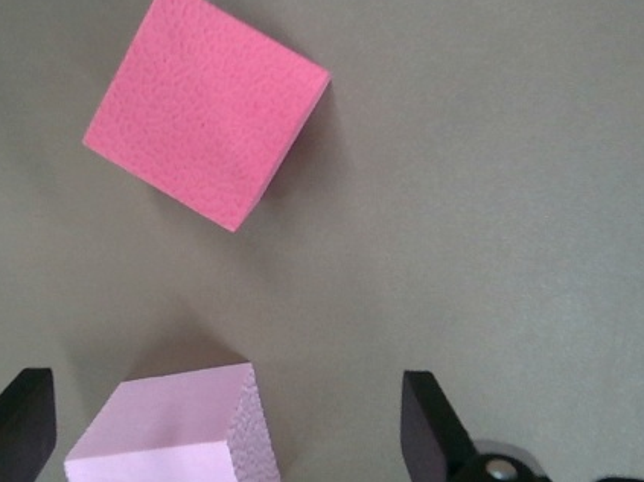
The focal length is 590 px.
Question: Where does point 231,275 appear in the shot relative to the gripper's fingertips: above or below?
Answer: above

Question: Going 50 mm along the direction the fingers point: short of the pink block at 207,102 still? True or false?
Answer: false

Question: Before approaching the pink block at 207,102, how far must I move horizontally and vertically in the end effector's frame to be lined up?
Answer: 8 mm left, then 85 mm up

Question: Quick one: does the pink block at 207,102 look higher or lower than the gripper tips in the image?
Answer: higher

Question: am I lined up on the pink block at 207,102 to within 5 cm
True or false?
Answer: false

